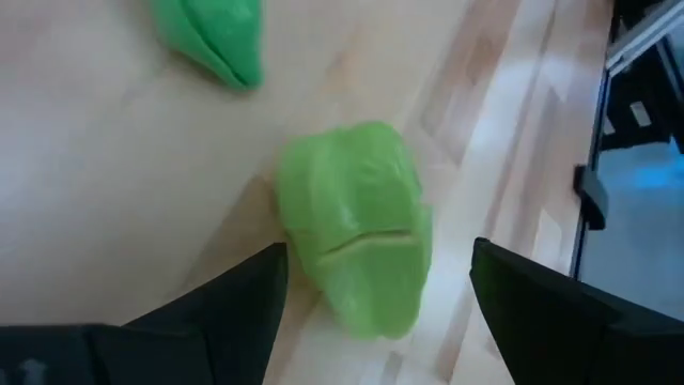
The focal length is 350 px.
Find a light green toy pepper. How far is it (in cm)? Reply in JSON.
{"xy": [355, 215], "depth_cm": 9.8}
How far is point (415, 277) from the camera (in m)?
0.109
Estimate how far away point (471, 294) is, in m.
0.185
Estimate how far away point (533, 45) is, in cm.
26.6
